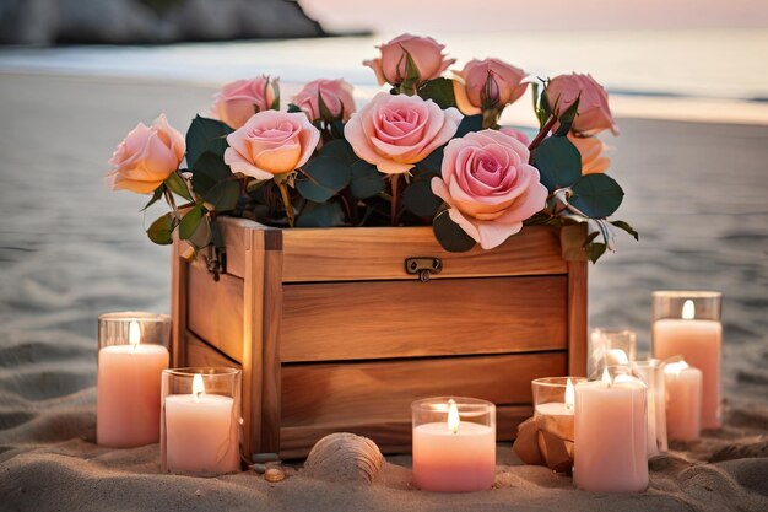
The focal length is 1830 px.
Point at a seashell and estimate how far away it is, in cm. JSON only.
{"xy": [344, 458], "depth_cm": 139.4}
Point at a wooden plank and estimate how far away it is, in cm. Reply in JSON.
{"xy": [422, 318], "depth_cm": 152.3}
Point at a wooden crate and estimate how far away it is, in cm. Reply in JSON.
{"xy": [376, 329], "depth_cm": 150.8}
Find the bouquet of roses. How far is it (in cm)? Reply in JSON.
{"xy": [388, 156], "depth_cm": 147.5}
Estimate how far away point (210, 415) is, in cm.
142.2
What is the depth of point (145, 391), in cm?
157.2
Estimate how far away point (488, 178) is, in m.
1.450
